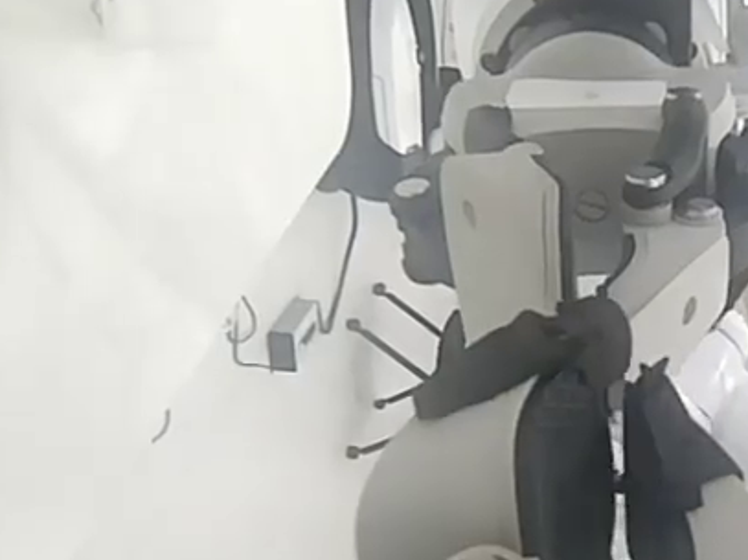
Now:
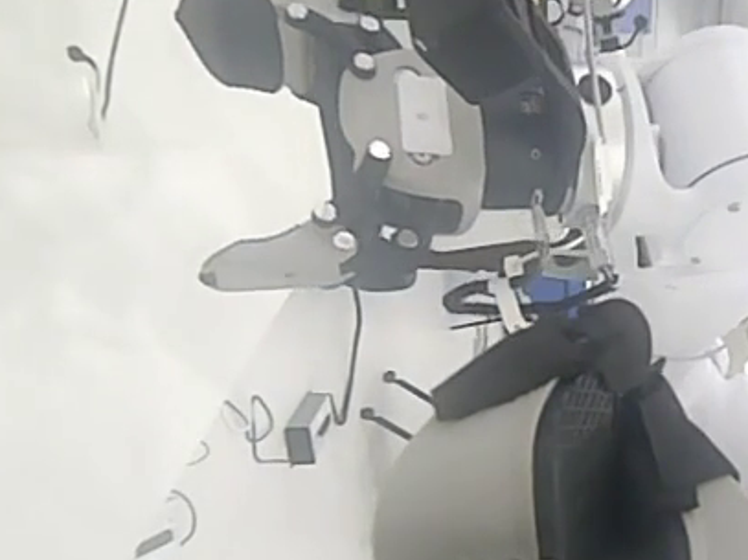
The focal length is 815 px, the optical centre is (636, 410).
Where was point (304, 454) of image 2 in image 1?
[286, 361]
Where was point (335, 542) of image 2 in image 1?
[305, 453]
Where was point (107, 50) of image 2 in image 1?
out of view
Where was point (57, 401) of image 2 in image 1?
[35, 332]
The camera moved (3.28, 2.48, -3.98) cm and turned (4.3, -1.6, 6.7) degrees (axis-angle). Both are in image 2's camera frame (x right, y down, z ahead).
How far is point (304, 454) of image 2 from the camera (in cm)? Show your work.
Match in image 1: (286, 361)
Lens distortion: small
Without the rotation = (286, 361) rotated by (-4.3, 1.6, -6.7) degrees = (313, 462)
Shift in x = 313 - 304 = 9 px, too small to triangulate
Estimated depth: about 242.3 cm
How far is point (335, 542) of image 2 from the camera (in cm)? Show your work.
Match in image 1: (305, 453)
Lens distortion: small
Without the rotation = (305, 453) rotated by (-4.3, 1.6, -6.7) degrees = (339, 551)
Shift in y = 551 - 542 = 9 px, too small to triangulate
Estimated depth: about 281.4 cm
